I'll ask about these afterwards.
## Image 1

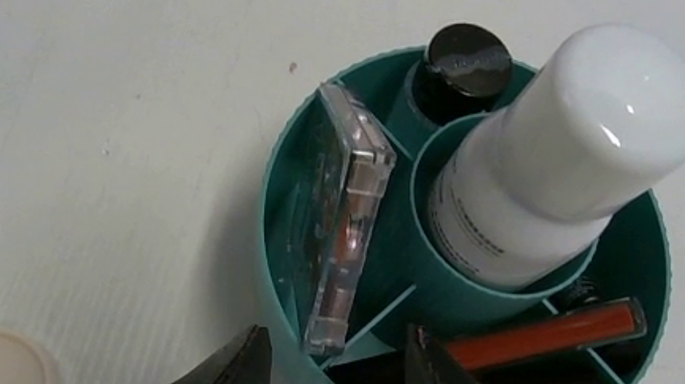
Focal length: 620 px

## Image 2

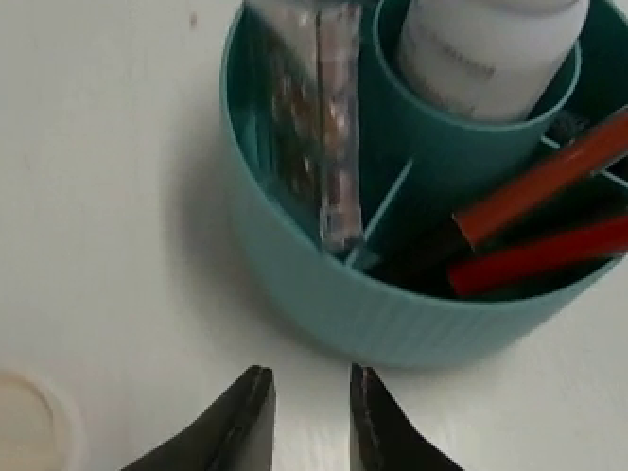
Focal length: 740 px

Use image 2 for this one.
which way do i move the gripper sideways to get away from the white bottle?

Left.

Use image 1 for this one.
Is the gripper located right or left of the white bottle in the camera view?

Left.

